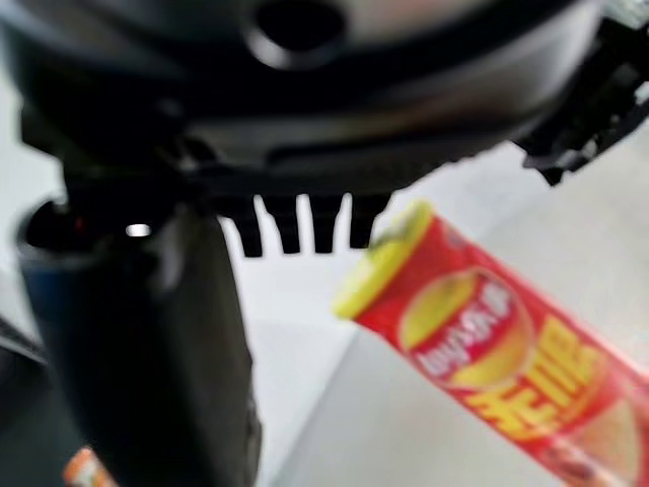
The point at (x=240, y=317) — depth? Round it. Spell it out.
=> nine centimetres
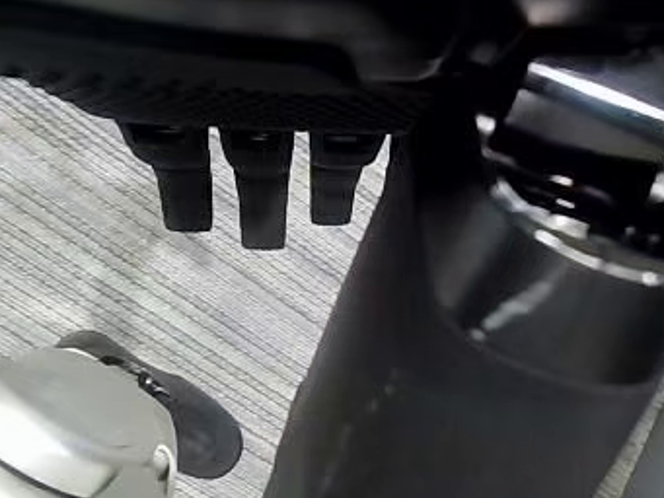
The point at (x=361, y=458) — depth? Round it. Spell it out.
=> eight centimetres
